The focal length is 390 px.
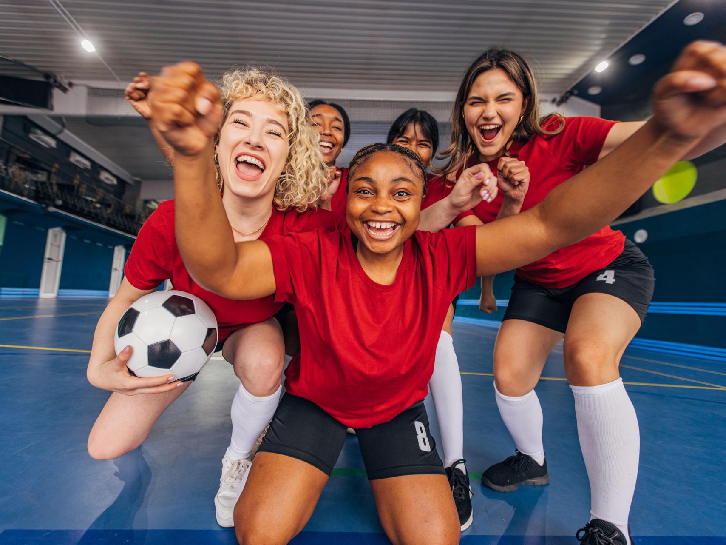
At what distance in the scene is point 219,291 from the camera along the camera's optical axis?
1.06 meters

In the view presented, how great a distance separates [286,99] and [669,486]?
2.30 metres

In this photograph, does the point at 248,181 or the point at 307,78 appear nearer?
the point at 248,181

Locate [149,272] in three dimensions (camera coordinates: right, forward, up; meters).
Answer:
(-0.85, 1.55, 0.00)

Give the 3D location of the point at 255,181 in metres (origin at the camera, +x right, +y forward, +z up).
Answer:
(-0.42, 1.51, 0.35)

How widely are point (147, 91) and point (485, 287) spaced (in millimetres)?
1941

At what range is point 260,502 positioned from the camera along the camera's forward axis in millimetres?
1177

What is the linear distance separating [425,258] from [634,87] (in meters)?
9.92

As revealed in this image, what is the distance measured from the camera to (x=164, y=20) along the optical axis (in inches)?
278

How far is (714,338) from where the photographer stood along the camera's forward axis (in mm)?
7134

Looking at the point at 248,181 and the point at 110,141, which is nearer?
the point at 248,181

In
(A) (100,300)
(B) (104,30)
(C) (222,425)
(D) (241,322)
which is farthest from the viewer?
(A) (100,300)

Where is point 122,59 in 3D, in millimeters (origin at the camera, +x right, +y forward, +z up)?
(-5152, 8278, 4542)

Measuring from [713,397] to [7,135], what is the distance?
676 inches

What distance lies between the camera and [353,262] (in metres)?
1.34

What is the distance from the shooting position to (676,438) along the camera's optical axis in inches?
88.7

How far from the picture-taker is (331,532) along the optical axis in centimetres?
125

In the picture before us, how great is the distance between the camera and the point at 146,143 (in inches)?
587

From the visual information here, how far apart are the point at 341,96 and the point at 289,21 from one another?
8.18ft

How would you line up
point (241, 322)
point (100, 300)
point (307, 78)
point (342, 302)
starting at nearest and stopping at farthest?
point (342, 302) < point (241, 322) < point (307, 78) < point (100, 300)

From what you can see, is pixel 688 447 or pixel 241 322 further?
pixel 688 447

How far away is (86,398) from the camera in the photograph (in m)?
2.35

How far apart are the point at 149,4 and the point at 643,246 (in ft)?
35.4
